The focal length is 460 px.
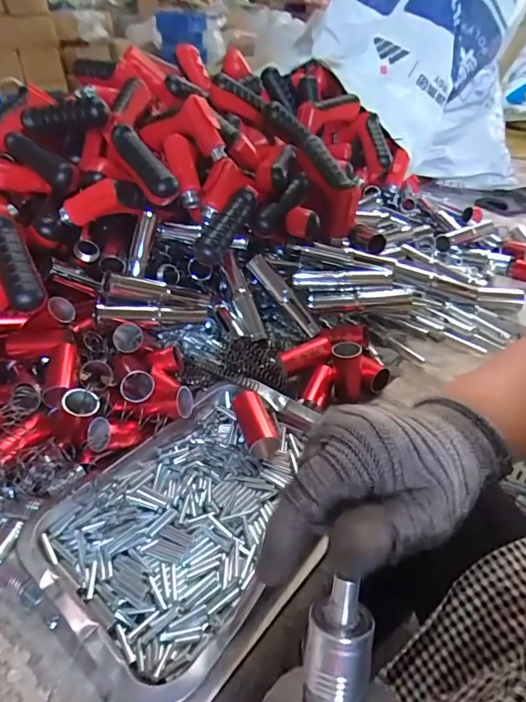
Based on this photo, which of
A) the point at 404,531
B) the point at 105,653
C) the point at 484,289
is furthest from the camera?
the point at 484,289

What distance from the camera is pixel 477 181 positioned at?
3.512 ft

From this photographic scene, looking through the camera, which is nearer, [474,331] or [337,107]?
[474,331]

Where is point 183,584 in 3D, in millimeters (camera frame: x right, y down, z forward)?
(-58, 170, 333)

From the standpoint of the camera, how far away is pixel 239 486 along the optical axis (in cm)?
40.4

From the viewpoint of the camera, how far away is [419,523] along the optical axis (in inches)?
7.65

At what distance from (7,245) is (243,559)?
0.385 meters

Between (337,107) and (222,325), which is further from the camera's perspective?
(337,107)

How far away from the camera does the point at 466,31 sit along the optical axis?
0.899 m

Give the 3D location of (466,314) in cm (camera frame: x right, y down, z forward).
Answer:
(26.7, -4.9, 60.0)

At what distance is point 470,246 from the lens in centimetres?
74.5

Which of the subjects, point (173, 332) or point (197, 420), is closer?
point (197, 420)

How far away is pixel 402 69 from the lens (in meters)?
0.868

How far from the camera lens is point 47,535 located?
355mm

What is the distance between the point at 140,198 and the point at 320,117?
0.417 m

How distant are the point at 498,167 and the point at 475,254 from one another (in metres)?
0.479

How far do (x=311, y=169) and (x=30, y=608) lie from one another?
57.1 centimetres

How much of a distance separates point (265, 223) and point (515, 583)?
19.01 inches

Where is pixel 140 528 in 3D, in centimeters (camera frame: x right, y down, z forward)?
(-9.9, 14.3, 36.8)

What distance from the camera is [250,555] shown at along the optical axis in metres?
0.356

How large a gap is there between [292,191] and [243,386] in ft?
0.905

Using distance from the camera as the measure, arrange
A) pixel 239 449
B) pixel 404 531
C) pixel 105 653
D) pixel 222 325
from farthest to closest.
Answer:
pixel 222 325, pixel 239 449, pixel 105 653, pixel 404 531

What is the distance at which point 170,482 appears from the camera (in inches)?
15.82
